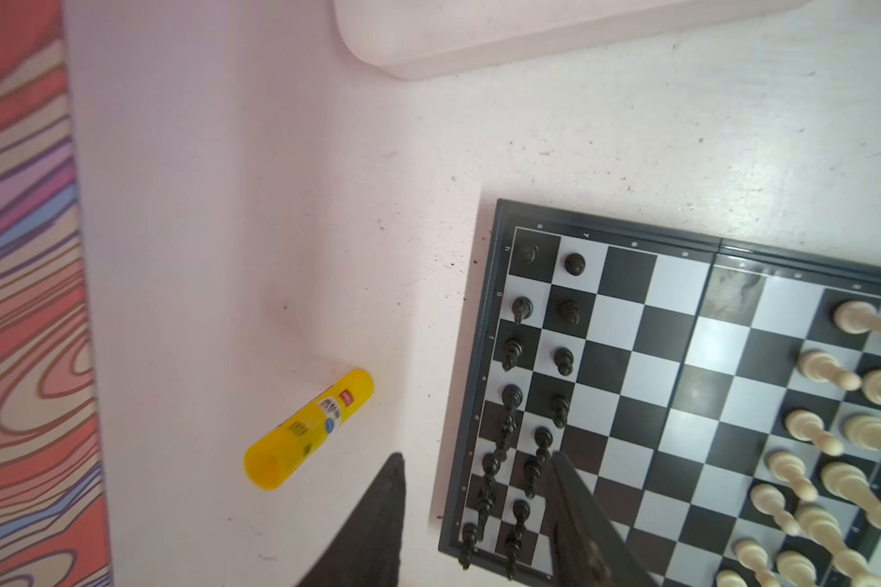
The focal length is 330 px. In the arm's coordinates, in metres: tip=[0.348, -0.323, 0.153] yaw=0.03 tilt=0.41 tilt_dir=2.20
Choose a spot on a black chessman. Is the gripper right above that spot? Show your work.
Black chessman: pixel (514, 347)
Going straight down, the gripper lands at: (514, 349)
Offset right in the image ≈ 0.000 m
Offset up in the image ≈ 0.001 m
Image right, in the arm's axes = (cos(yaw), sin(yaw)) = (cos(0.03), sin(0.03)) = (1.000, 0.030)
Image up, in the arm's axes = (-sin(yaw), cos(yaw)) = (-0.030, 1.000)
Move = offset right * image right + offset up * image up = 0.000 * (1.000, 0.030) + 0.001 * (-0.030, 1.000) = (0.000, 0.001) m
Goal = tip + move = (0.348, -0.323) + (0.000, 0.001) = (0.348, -0.322) m
Distance to move = sqrt(0.000^2 + 0.001^2) = 0.001 m
Lined up (within 0.02 m)? 0.001 < 0.02, so yes
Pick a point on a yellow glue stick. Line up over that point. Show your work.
Yellow glue stick: pixel (275, 455)
Going straight down, the gripper lands at: (514, 349)
Offset right in the image ≈ -0.119 m
Offset up in the image ≈ -0.041 m
Image right, in the arm's axes = (cos(yaw), sin(yaw)) = (cos(0.03), sin(0.03)) = (1.000, 0.030)
Image up, in the arm's axes = (-sin(yaw), cos(yaw)) = (-0.030, 1.000)
Move = offset right * image right + offset up * image up = -0.119 * (1.000, 0.030) + (-0.041) * (-0.030, 1.000) = (-0.118, -0.045) m
Goal = tip + move = (0.348, -0.323) + (-0.118, -0.045) = (0.230, -0.368) m
Distance to move = sqrt((-0.118)^2 + (-0.045)^2) = 0.126 m
Lined up before moving (within 0.02 m)? 0.126 >= 0.02, so no
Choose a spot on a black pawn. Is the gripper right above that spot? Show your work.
Black pawn: pixel (575, 263)
Going straight down, the gripper lands at: (514, 349)
Offset right in the image ≈ 0.036 m
Offset up in the image ≈ 0.051 m
Image right, in the arm's axes = (cos(yaw), sin(yaw)) = (cos(0.03), sin(0.03)) = (1.000, 0.030)
Image up, in the arm's axes = (-sin(yaw), cos(yaw)) = (-0.030, 1.000)
Move = offset right * image right + offset up * image up = 0.036 * (1.000, 0.030) + 0.051 * (-0.030, 1.000) = (0.034, 0.052) m
Goal = tip + move = (0.348, -0.323) + (0.034, 0.052) = (0.382, -0.271) m
Distance to move = sqrt(0.034^2 + 0.052^2) = 0.062 m
Lined up (within 0.02 m)? 0.062 >= 0.02, so no
